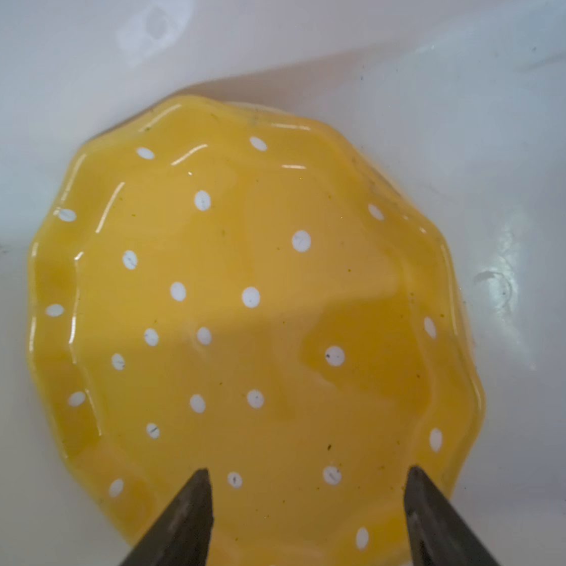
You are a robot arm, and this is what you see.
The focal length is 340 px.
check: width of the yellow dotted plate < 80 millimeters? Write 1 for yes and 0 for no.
0
